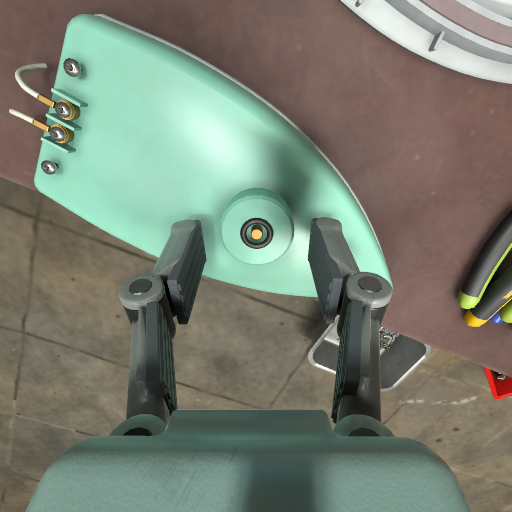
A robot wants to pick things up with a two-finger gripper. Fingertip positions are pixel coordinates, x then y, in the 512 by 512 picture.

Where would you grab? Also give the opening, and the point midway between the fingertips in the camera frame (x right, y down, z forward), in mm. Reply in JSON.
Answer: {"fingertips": [[202, 222], [311, 225]], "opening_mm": 59, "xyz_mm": [1, -17, 159]}

